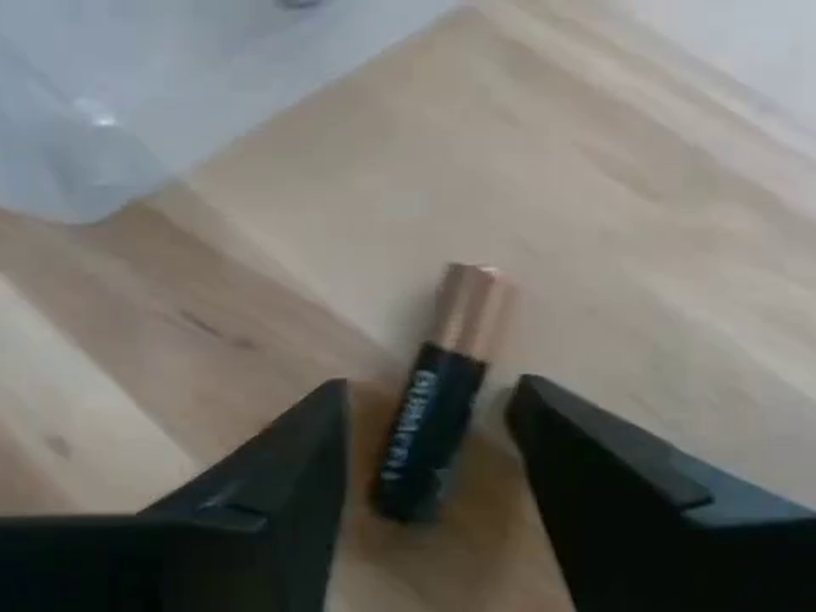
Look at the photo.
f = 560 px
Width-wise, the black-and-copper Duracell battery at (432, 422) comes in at 1.1cm.
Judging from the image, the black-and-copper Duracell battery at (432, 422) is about 4.6cm long.
